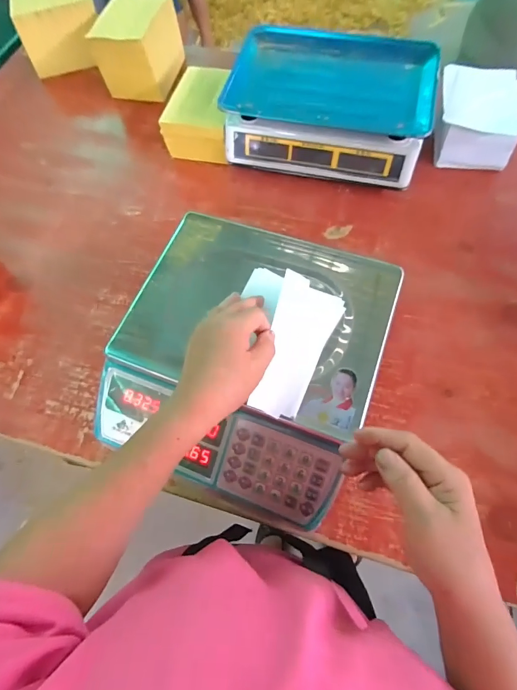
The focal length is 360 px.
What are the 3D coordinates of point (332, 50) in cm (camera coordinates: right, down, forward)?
(12.9, -51.3, 63.0)

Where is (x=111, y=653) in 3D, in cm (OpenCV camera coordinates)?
(-8.4, 17.6, 20.7)

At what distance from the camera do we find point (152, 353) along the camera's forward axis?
42.1 cm

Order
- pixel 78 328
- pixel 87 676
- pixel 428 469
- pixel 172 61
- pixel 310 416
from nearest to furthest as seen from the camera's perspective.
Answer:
1. pixel 87 676
2. pixel 428 469
3. pixel 310 416
4. pixel 78 328
5. pixel 172 61

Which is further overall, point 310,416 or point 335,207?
point 335,207

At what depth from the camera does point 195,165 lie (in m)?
0.666

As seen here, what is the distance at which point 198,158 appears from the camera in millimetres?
654

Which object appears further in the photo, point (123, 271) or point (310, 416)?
point (123, 271)

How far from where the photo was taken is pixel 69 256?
0.609 m

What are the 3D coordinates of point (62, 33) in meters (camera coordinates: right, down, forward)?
(-0.408, -0.647, 0.750)

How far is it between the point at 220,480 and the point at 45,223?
1.782ft

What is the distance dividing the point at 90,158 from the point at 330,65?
0.485 m

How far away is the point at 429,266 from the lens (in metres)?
0.542

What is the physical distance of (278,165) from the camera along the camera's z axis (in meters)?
0.616

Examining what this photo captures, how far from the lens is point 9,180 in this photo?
670mm

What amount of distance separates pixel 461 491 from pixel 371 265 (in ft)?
0.884

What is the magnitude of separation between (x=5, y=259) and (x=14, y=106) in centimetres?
36.7

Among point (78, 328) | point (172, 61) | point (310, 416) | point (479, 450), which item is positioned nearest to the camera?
point (310, 416)

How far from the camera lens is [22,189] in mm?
668

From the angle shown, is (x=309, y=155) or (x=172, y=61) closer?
(x=309, y=155)

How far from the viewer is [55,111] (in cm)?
75.5

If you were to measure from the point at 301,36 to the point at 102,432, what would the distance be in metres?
0.732

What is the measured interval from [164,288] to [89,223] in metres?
0.292
